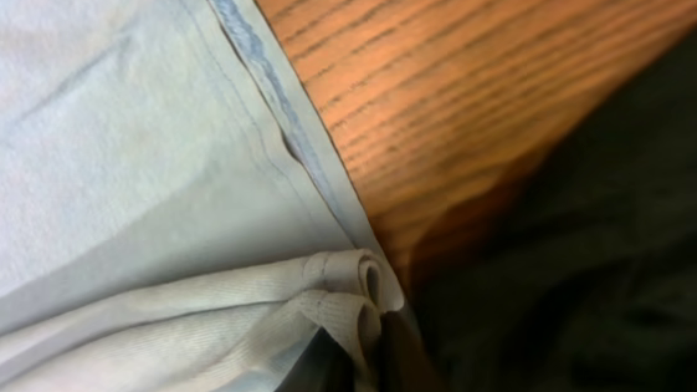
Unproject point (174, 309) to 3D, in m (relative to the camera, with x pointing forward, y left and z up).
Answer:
(0.186, 0.078, -0.051)

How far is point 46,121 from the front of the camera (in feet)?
0.620

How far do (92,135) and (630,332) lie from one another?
245mm

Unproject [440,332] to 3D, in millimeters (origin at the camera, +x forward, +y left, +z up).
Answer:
(164, -37, -55)

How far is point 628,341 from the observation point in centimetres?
15.6

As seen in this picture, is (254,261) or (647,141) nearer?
(647,141)

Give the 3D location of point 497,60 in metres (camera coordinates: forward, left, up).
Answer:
(0.155, -0.059, 0.054)

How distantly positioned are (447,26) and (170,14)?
0.380 feet

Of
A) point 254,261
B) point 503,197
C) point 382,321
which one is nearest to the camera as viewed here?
point 382,321

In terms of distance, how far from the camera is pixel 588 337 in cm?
14.9

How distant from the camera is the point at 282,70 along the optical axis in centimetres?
16.8

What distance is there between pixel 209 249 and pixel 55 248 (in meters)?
0.080

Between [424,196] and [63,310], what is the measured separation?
188 mm

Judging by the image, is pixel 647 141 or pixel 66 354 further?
pixel 66 354

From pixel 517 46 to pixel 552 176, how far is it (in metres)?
0.052

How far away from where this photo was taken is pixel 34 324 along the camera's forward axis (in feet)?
0.694

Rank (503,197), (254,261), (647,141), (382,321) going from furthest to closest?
(254,261)
(503,197)
(647,141)
(382,321)

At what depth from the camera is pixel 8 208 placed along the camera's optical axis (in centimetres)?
20.1

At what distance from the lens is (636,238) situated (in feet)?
0.469

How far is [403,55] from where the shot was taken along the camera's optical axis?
0.524 feet

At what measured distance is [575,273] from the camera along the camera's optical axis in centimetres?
15.1

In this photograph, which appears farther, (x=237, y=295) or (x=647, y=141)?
(x=237, y=295)

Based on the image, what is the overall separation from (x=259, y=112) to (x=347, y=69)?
42 millimetres
